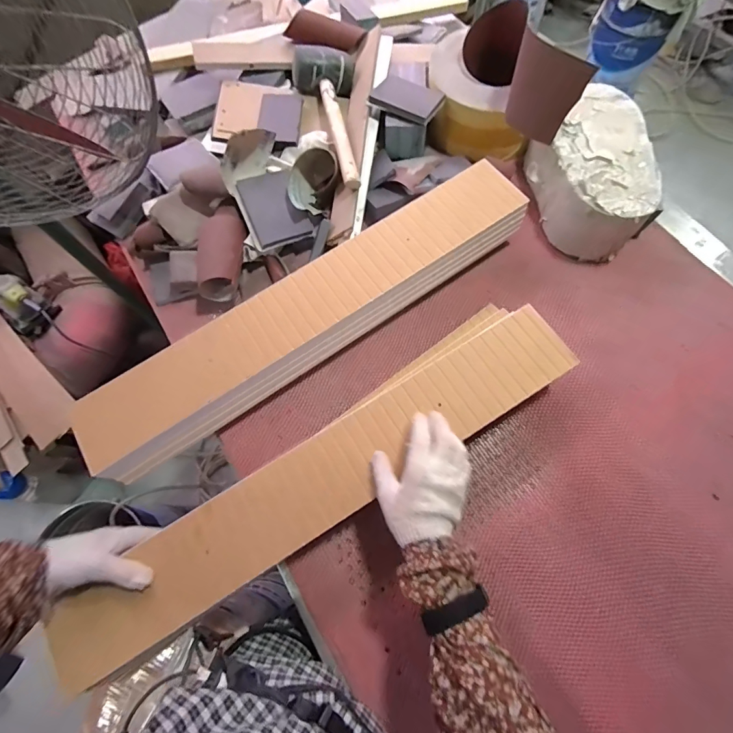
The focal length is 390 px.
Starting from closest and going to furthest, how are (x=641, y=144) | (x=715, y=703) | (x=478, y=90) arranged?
(x=715, y=703)
(x=641, y=144)
(x=478, y=90)

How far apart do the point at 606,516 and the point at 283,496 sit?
461mm

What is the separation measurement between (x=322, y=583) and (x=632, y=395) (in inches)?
21.61

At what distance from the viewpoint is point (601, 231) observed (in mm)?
637

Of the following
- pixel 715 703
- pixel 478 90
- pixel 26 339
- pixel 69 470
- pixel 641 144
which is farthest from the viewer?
pixel 69 470

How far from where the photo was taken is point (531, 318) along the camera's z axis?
578 millimetres

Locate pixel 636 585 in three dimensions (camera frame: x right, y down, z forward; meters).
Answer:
(0.371, 0.301, 0.539)

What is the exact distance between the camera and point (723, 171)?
148.4cm

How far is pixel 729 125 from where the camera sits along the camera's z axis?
153.6 centimetres

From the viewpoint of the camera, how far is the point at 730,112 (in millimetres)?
1554

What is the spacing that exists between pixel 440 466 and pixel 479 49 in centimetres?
75.5

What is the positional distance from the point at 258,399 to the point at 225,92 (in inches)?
23.46

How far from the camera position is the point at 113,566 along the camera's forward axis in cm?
47.0

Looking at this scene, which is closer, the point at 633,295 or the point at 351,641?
the point at 351,641

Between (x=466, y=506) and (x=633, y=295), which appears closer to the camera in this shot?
(x=466, y=506)

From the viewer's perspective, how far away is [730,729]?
473 millimetres

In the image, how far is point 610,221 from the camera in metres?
0.616

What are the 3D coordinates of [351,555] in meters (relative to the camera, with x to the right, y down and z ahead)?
(-0.021, 0.274, 0.567)

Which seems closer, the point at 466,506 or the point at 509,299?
the point at 466,506

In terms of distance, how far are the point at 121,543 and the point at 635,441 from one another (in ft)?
2.430

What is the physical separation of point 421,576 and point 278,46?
975 millimetres

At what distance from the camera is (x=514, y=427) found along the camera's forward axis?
62.4 cm

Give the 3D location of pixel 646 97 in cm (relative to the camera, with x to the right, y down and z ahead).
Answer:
(109.1, -104.6, 152.8)
